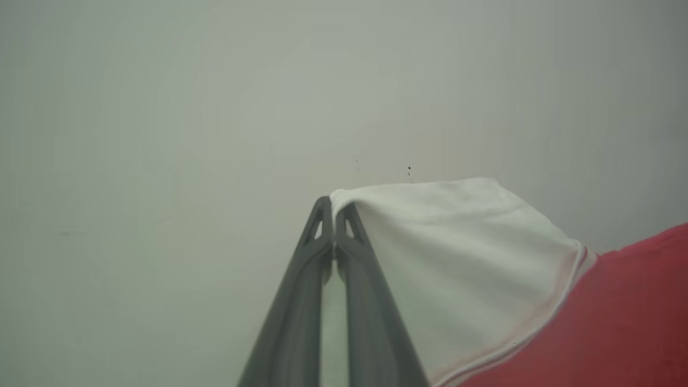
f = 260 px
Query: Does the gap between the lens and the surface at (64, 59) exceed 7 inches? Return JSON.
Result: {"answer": true}
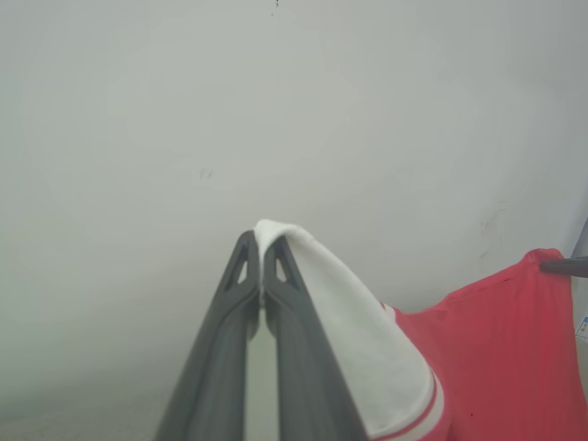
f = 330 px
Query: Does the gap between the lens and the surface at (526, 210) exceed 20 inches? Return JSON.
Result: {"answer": true}
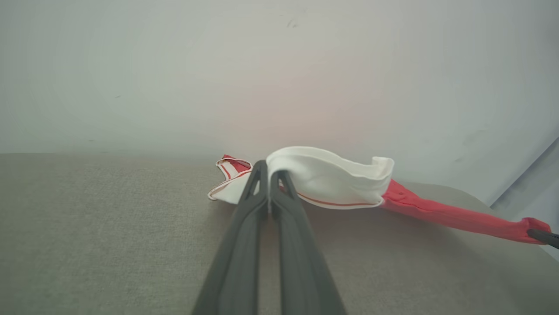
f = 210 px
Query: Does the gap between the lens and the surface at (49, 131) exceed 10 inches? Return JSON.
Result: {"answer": true}
